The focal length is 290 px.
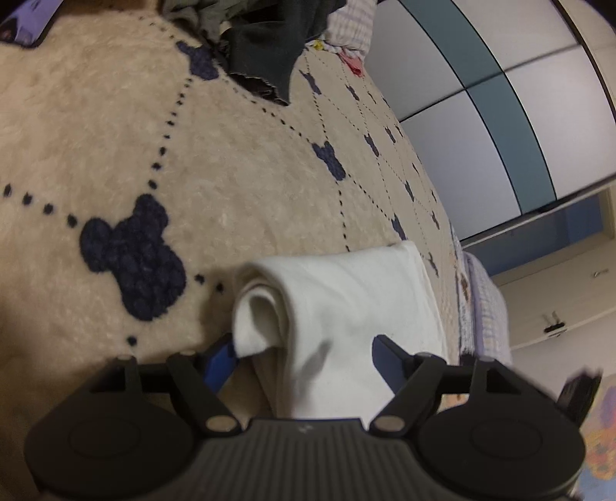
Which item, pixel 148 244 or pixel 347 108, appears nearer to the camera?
pixel 148 244

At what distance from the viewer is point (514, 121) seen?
3.948 ft

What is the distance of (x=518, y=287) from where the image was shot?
6.862 ft

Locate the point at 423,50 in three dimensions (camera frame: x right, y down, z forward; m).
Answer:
(0.700, -1.312, 1.227)

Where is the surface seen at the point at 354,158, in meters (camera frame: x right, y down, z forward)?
(0.079, -0.180, 0.431)

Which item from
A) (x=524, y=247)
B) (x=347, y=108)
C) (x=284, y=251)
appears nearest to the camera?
(x=284, y=251)

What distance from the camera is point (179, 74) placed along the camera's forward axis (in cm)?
18.4

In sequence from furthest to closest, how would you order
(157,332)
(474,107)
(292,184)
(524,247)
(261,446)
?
1. (524,247)
2. (474,107)
3. (292,184)
4. (157,332)
5. (261,446)

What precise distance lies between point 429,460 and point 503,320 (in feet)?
4.94

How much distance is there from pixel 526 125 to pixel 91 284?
1.99 metres

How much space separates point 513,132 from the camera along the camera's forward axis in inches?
48.83

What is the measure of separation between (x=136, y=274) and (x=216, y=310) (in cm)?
4.9

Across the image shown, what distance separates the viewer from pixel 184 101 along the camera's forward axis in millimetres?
182

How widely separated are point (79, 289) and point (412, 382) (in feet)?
0.43

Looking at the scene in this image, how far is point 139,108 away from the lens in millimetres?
143

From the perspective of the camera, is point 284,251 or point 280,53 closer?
point 284,251

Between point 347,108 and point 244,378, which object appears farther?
point 347,108

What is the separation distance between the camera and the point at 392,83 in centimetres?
141.3

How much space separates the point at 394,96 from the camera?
57.15 inches

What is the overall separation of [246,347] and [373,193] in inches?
14.80

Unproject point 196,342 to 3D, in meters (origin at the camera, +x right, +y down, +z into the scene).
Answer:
(-0.055, 0.035, 0.134)

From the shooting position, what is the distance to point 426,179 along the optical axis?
1.08 metres

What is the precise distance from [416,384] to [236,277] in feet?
0.33
